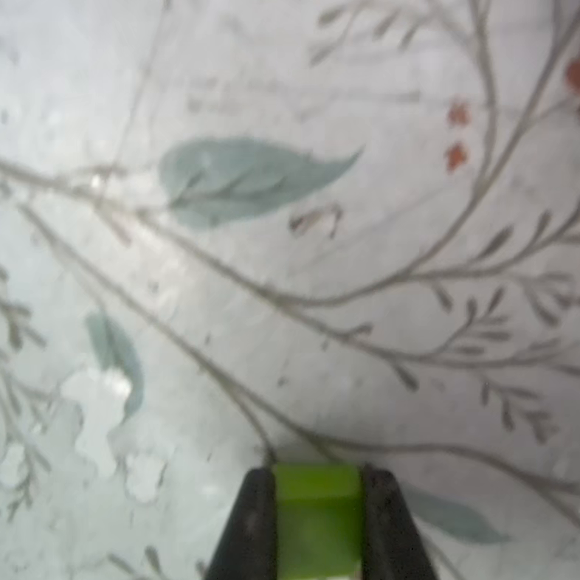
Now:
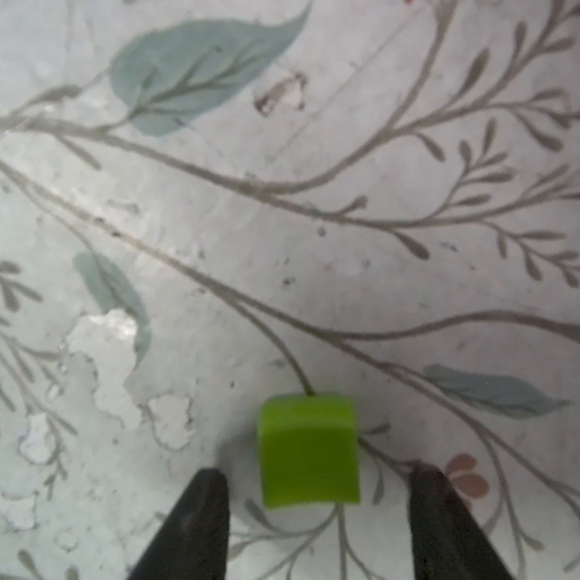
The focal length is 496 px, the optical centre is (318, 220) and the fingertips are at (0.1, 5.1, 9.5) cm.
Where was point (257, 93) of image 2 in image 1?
[294, 214]
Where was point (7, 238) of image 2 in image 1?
[25, 284]
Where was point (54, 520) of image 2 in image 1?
[9, 541]
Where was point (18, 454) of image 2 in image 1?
out of view
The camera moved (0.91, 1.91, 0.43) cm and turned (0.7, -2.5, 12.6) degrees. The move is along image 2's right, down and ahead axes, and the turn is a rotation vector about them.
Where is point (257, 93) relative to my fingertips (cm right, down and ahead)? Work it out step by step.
Same point in image 1: (294, 214)
Lens distortion: small
Corrected for the turn = (294, 214) rotated by (-0.7, 2.5, -12.6) degrees = (315, 223)
Disparity in y = 223 - 93 = 130 px
Pixels from centre = 223 - 220 = 3 px
Depth = (focal length * move down - pixels from centre * move ahead) / disparity = (496 * 1.91 - 3 * 0.43) / 130 = (947.36 - 1.29) / 130 = 946.07 / 130 = 7.3 cm
Right of the camera: about -0.9 cm
Down from the camera: about -1.7 cm
Offset = (right, down, depth) - fingertips = (-0.9, -1.7, 7.3) - (0.1, 5.1, 9.5) = (-1.0, -6.8, -2.2) cm
Would closing now pinch that exact spot? no
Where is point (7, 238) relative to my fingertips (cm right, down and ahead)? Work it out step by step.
Same point in image 1: (25, 284)
Lens distortion: small
Corrected for the turn = (25, 284) rotated by (-0.7, 2.5, -12.6) degrees = (74, 347)
Disparity in y = 347 - 238 = 109 px
Pixels from centre = 347 - 220 = 127 px
Depth = (focal length * move down - pixels from centre * move ahead) / disparity = (496 * 1.91 - 127 * 0.43) / 109 = (947.36 - 54.61) / 109 = 892.75 / 109 = 8.2 cm
Right of the camera = (x - centre x) * depth / focal length = (7 - 318) * 8.2 / 496 = -5.1 cm
Down from the camera = (y - centre y) * depth / focal length = (238 - 220) * 8.2 / 496 = 0.3 cm
Offset = (right, down, depth) - fingertips = (-5.1, 0.3, 8.2) - (0.1, 5.1, 9.5) = (-5.2, -4.8, -1.3) cm
Would closing now pinch that exact spot? no
